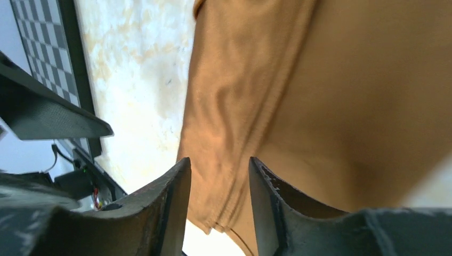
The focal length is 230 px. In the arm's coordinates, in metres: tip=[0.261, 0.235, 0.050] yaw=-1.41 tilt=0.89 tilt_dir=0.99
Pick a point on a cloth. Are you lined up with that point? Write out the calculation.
Cloth: pixel (319, 94)
Where the gripper would land if lowered vertically: (252, 145)
Offset right in the image ≈ 0.045 m
Offset up in the image ≈ 0.043 m
Image right, in the arm's axes = (cos(yaw), sin(yaw)) = (cos(-1.41), sin(-1.41)) = (0.160, -0.987)
Image up, in the arm's axes = (-sin(yaw), cos(yaw)) = (0.987, 0.160)
Move = offset right × image right + offset up × image up = 0.045 × (0.160, -0.987) + 0.043 × (0.987, 0.160) = (0.050, -0.038) m
New position = tip + move = (0.261, 0.235) + (0.050, -0.038) = (0.311, 0.197) m
Length of the move = √(0.050² + (-0.038)²) = 0.063 m
Lined up (within 0.02 m)? 0.063 ≥ 0.02, so no
